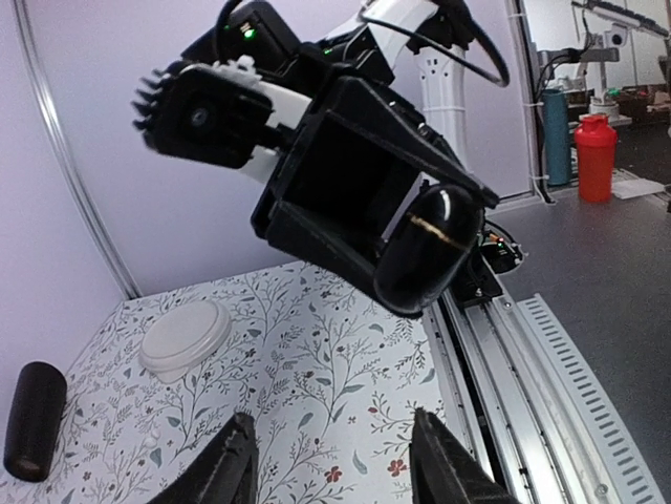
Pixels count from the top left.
How much do the fingers need to go left or right to get in line with the case near 430,247? Give it in centimetres. No need to be exact. Don't use digits.
right: three centimetres

Compute the up-down displacement of the case near 430,247 from the gripper's pointing axis in the tool frame. Give it in centimetres. No need to be exact. Don't use digits.
up: four centimetres

Checking: how far is the case near 430,247 from my camera right now? Give it in centimetres. No need to be exact. Don't use digits.
ten centimetres

